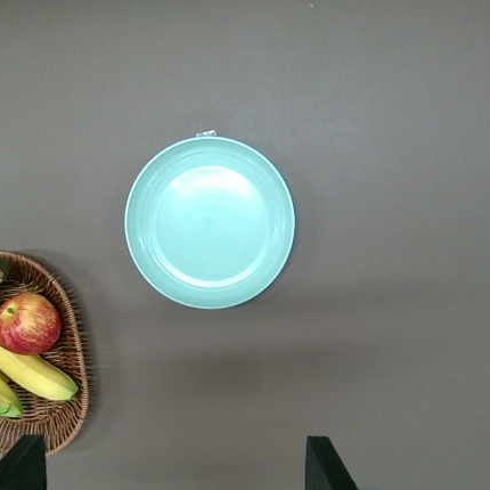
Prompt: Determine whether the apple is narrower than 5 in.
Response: yes

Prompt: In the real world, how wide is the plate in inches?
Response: 7.8 in

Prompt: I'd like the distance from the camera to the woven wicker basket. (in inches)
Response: 22.5 in

